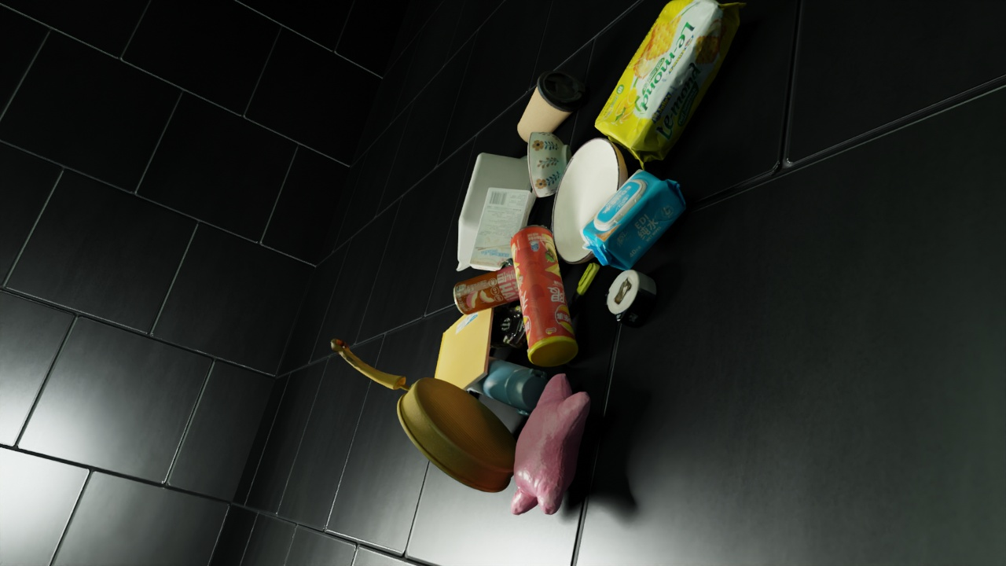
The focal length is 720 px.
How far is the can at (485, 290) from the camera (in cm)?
119.3
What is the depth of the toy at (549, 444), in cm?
94.2
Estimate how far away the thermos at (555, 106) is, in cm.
135.9
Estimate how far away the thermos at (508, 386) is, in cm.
111.4
